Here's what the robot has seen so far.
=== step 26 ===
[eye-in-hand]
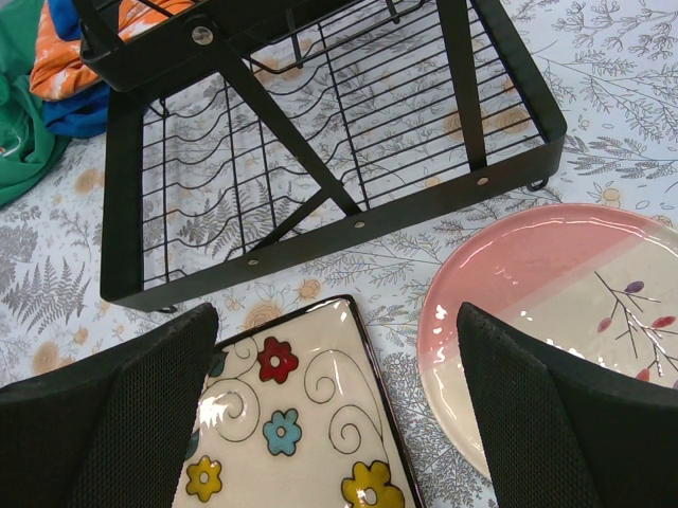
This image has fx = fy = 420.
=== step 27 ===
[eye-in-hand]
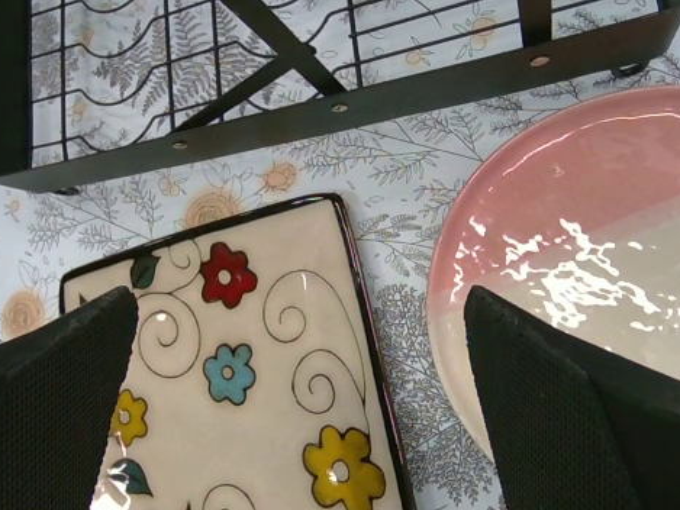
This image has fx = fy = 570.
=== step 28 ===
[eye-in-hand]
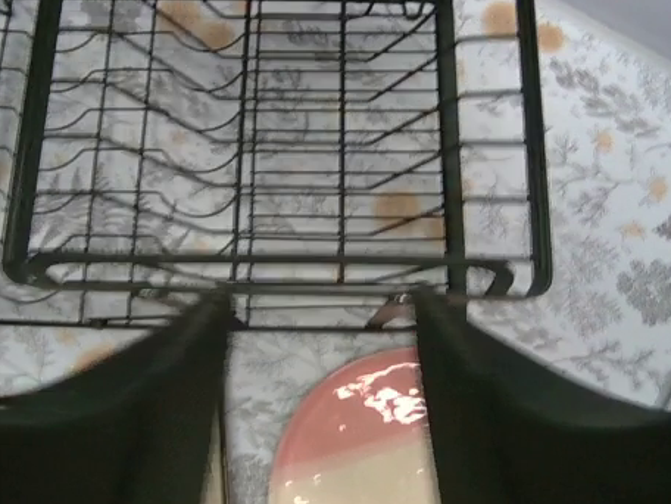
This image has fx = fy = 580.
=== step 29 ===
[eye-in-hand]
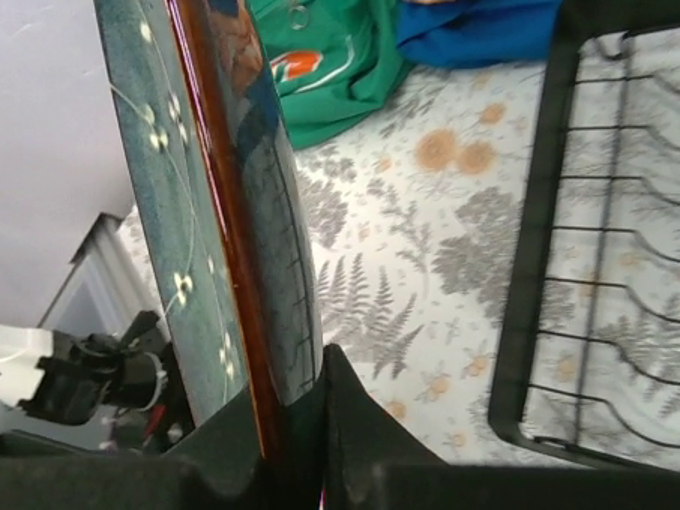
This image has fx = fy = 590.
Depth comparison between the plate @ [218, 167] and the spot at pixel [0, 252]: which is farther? The spot at pixel [0, 252]
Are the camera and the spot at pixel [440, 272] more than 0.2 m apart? Yes
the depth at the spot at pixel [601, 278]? 0.395 m
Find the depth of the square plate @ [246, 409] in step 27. 0.333 m
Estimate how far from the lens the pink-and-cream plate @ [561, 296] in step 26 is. 0.297 m
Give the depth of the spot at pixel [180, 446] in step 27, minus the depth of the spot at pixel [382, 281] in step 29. -0.163 m
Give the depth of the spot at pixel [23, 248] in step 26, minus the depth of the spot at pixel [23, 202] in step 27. 0.141 m
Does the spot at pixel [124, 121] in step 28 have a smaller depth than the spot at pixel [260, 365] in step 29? No
